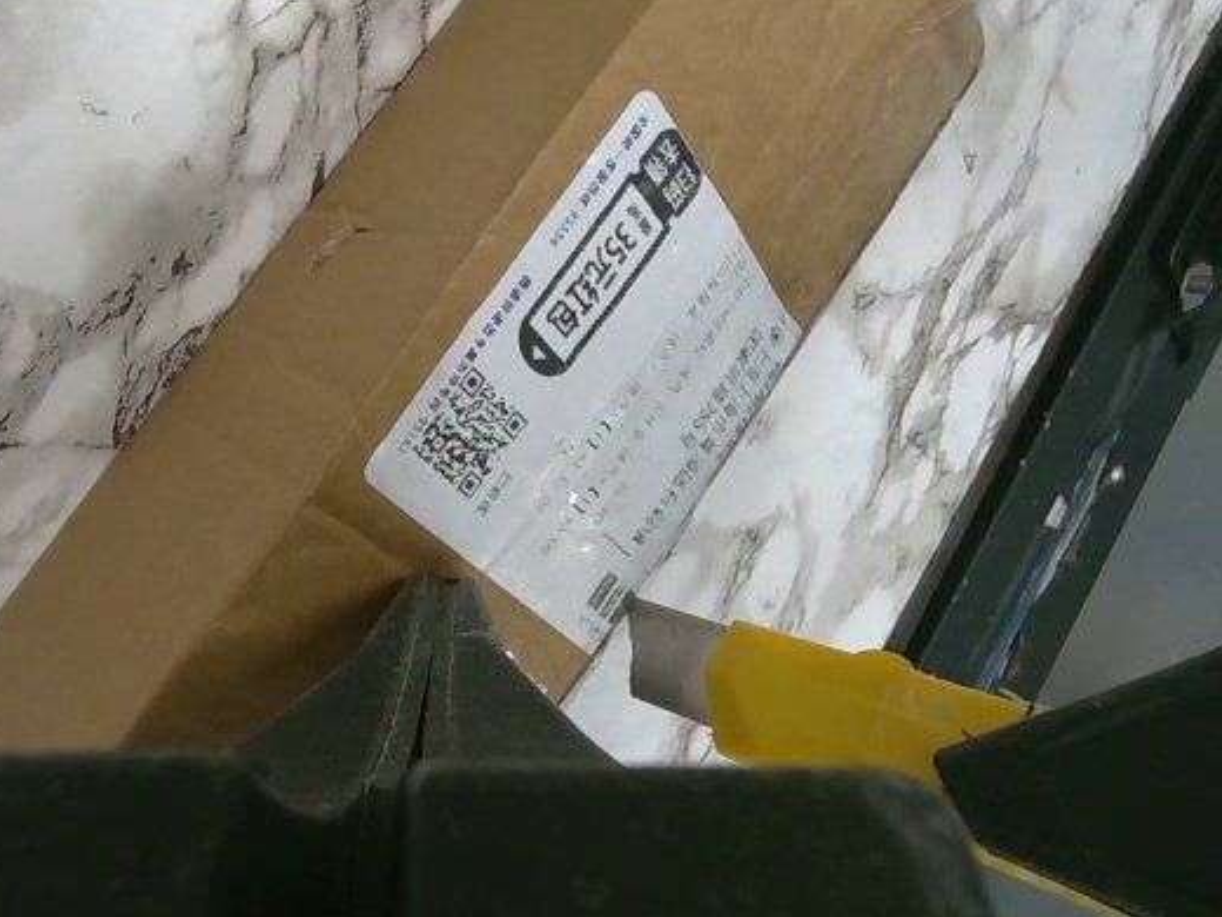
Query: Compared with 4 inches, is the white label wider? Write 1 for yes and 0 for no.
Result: 0
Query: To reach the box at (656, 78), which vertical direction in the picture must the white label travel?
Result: up
